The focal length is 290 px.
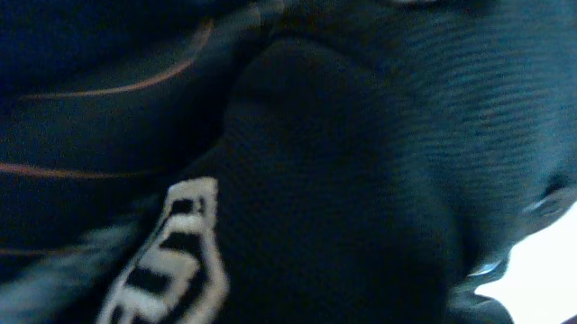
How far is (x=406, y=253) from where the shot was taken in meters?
0.07
